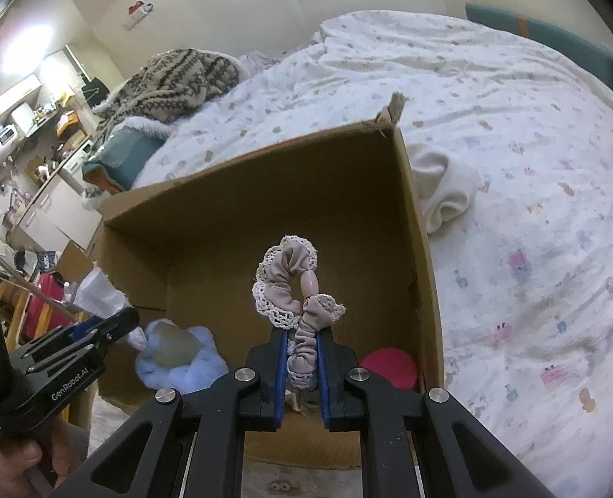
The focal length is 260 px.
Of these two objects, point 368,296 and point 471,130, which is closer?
point 368,296

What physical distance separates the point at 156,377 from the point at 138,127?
0.616 metres

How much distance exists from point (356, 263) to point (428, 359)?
115 mm

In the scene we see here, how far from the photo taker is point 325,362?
0.086 m

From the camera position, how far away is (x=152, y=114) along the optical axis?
54.8 cm

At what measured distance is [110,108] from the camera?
0.793 metres

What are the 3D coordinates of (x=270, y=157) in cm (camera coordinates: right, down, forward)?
(-2.2, -5.8, 15.4)

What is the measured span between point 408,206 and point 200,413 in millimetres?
133

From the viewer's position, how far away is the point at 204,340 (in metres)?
0.229

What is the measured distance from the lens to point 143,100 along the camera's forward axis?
534 millimetres

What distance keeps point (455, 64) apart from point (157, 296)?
2.736 ft

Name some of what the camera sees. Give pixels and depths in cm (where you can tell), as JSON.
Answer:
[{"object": "cream cloth", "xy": [442, 189], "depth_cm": 20.9}, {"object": "beige lace-trimmed scrunchie", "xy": [292, 289]}]

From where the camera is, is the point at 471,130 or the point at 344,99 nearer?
the point at 471,130

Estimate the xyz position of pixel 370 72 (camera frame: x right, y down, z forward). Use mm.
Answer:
(179, -494, 582)

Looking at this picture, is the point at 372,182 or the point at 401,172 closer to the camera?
the point at 401,172

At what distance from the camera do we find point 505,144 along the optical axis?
263mm

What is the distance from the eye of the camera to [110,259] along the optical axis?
21.2 centimetres

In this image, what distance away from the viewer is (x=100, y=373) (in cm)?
10.5
